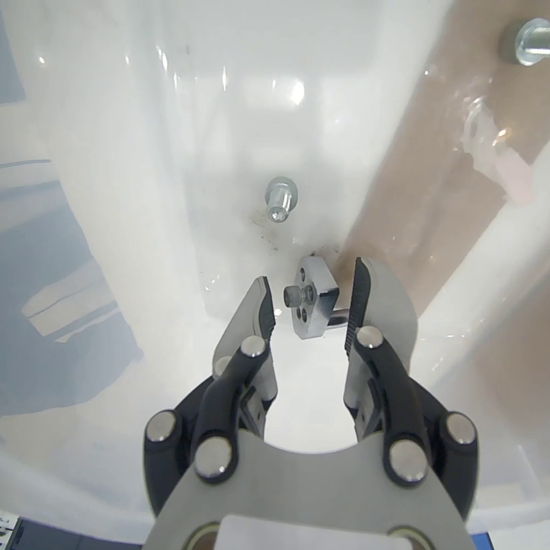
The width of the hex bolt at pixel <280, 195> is 1.3 cm.
